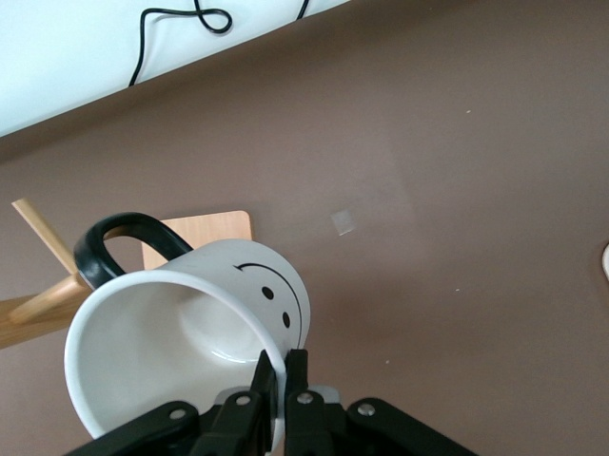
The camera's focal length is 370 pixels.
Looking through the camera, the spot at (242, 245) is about 7.7 inches away.
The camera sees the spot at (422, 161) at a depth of 19.2 inches.
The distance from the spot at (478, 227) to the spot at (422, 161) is 4.4 inches.
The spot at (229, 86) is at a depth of 20.6 inches.
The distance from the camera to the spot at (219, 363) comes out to 8.6 inches.
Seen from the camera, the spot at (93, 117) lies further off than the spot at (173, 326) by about 13.3 inches.
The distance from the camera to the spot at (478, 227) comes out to 18.9 inches.
